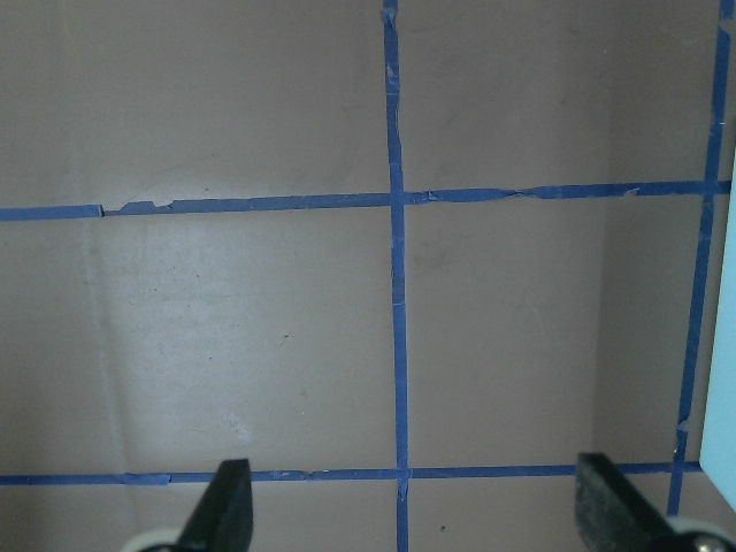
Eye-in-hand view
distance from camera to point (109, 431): 46.7 centimeters
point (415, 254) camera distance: 42.2 centimeters
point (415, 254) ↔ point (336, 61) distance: 15.6 centimeters
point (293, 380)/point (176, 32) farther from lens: point (293, 380)
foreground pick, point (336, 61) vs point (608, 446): point (336, 61)
